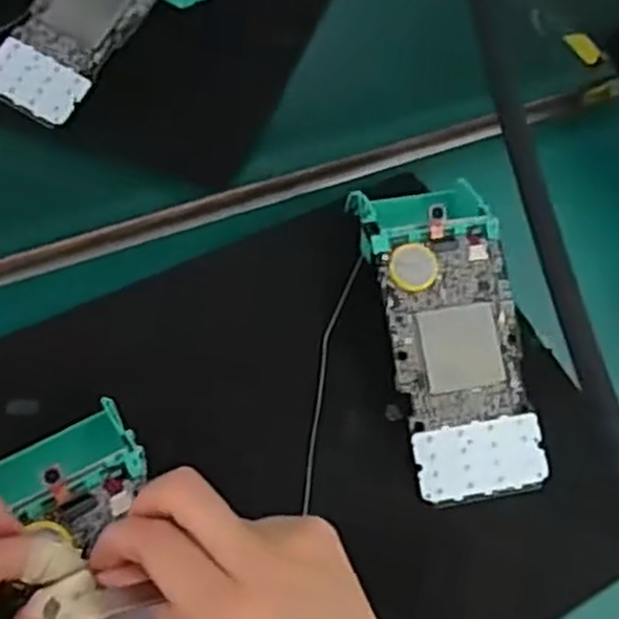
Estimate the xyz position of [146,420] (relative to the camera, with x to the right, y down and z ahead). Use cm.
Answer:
(-10.4, 7.0, 52.8)

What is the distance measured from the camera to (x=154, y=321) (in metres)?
0.502

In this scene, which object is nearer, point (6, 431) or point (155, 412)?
point (6, 431)

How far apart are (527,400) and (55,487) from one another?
22.9 cm

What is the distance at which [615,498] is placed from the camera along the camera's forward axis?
16.16 inches

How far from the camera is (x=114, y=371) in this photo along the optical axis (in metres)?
0.503

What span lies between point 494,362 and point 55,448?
0.714 ft

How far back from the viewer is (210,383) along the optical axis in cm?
53.3

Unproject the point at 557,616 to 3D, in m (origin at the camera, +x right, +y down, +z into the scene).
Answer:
(0.117, 0.144, 0.394)

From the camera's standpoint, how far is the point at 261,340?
534 millimetres

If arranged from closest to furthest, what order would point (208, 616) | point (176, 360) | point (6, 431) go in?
point (208, 616)
point (6, 431)
point (176, 360)

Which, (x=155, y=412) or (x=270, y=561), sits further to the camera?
(x=155, y=412)

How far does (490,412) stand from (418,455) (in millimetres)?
43

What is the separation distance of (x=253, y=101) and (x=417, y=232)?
236 mm

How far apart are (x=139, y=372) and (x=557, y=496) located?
0.839 feet

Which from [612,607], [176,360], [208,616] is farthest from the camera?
[176,360]

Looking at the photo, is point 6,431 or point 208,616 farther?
point 6,431

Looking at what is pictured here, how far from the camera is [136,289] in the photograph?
48.8cm

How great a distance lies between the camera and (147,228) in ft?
1.540

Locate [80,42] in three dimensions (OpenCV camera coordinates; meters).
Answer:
(-0.140, -0.163, 0.496)

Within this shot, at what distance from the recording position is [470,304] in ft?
1.372

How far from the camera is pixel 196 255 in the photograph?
49.4 centimetres

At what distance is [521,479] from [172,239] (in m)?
0.235
